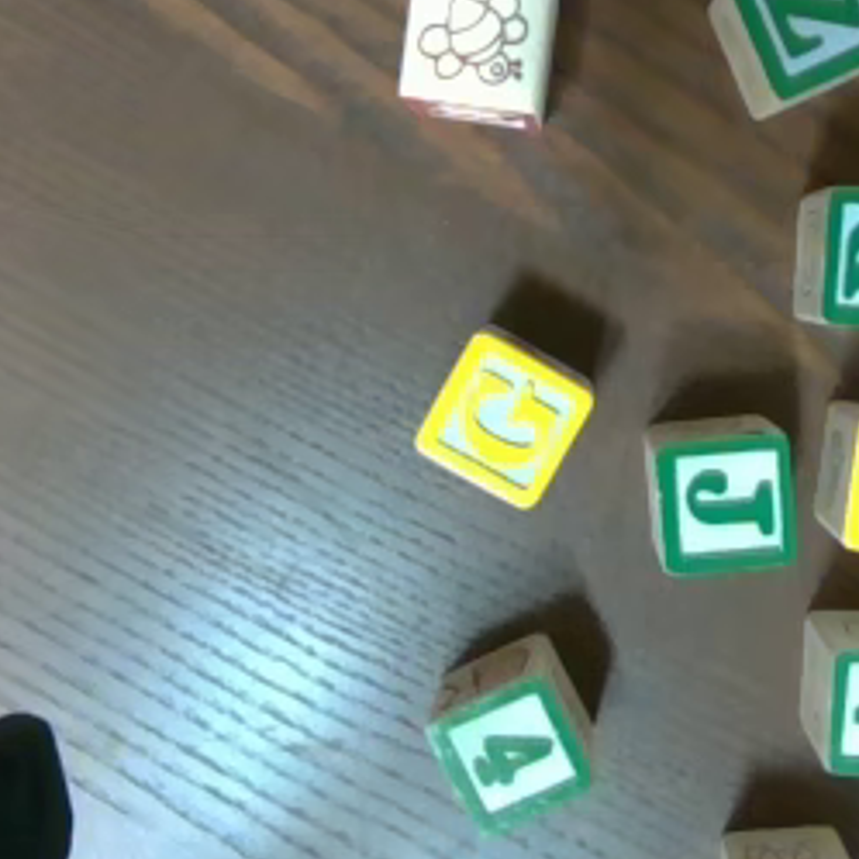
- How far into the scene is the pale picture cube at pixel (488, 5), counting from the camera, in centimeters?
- About 23.6 centimeters from the camera.
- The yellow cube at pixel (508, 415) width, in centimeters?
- Looks like 2.9 centimeters.
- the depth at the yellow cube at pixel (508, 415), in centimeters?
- The yellow cube at pixel (508, 415) sits about 24.5 centimeters away.
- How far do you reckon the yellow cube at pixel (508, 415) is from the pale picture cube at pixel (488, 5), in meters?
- Close to 0.087 meters.
